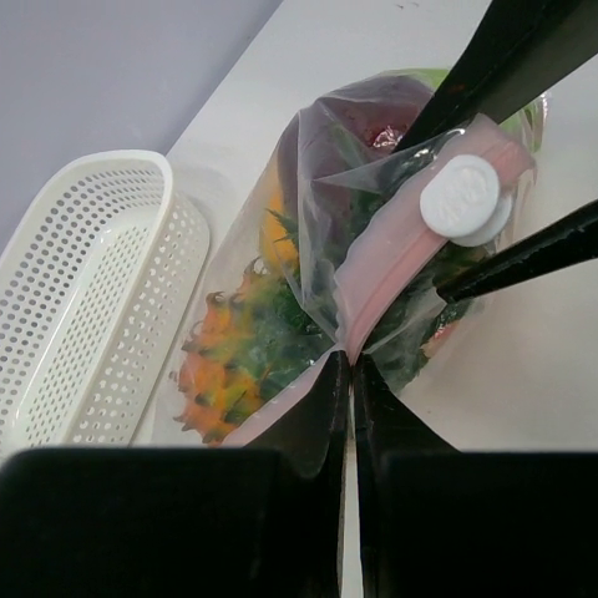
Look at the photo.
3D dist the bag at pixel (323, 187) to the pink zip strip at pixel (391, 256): 4.3 centimeters
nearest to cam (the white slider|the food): the white slider
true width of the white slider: 1.5 centimeters
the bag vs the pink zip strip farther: the bag
